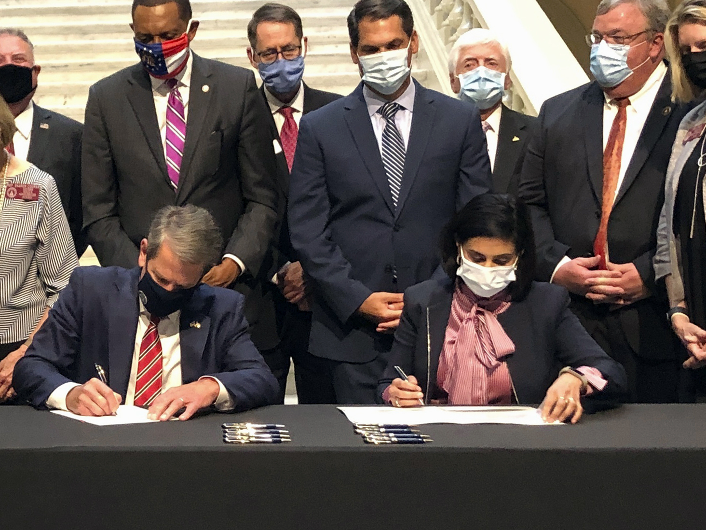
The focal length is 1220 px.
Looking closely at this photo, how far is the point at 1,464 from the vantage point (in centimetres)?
244

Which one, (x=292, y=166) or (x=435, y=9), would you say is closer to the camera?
(x=292, y=166)

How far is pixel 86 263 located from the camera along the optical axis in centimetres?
584

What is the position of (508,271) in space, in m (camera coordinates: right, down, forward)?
(0.41, 0.02, 3.21)

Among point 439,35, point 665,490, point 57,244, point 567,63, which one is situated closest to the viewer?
point 665,490

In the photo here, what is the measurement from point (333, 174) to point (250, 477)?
1.52m

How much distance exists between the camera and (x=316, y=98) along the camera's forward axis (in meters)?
4.52

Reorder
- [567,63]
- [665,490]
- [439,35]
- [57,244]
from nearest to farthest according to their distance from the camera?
[665,490] → [57,244] → [567,63] → [439,35]

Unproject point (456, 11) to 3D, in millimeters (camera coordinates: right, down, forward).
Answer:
(561, -1375, 6581)

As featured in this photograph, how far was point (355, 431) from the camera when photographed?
2624mm

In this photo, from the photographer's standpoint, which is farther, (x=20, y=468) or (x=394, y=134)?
(x=394, y=134)

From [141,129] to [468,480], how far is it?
1.98 meters

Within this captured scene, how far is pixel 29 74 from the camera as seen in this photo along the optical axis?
4.43 m

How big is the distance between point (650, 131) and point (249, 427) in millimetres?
1754

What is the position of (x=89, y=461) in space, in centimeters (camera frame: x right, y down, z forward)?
(-52, 39, 243)

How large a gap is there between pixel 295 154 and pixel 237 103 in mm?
330

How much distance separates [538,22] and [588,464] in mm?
3872

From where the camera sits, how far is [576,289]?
3683 mm

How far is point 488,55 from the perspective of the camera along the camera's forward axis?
444 centimetres

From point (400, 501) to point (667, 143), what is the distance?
1753 millimetres

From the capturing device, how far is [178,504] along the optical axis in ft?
7.94

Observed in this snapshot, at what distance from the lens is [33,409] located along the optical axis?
2977 millimetres

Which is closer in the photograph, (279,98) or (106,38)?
(279,98)
